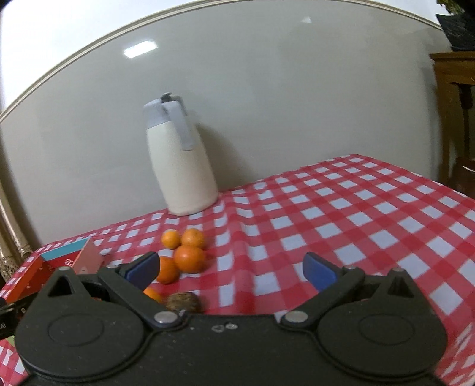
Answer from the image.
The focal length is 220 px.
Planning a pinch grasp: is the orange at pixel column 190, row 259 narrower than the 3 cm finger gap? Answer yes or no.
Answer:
No
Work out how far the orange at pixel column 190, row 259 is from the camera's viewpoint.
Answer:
Approximately 28.2 cm
